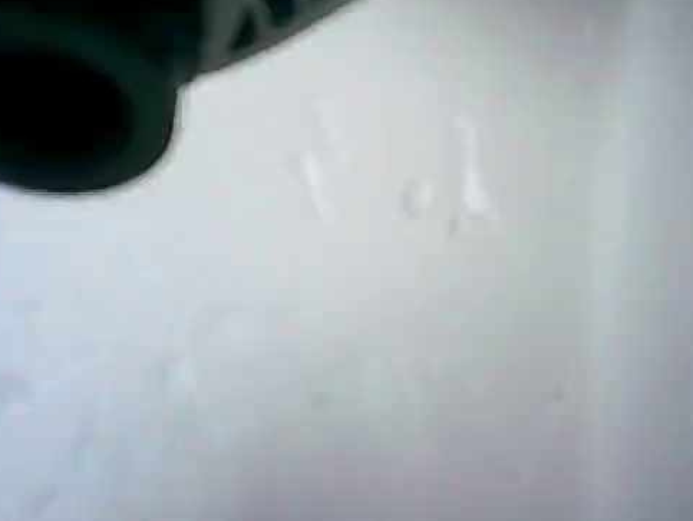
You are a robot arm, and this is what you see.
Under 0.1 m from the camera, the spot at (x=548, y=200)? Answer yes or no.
no
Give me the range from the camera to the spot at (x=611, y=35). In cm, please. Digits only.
21.7
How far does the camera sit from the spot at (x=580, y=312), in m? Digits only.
0.231
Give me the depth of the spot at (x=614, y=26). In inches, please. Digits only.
8.5
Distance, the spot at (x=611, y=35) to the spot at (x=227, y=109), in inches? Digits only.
5.2
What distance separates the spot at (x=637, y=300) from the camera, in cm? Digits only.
23.0
